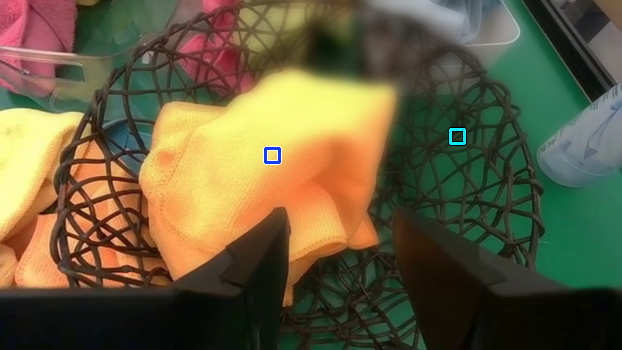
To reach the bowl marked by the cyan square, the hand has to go right.
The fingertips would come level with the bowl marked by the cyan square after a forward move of 17.9 cm.
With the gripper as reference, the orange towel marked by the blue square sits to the left.
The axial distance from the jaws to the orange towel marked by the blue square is 7.6 cm.
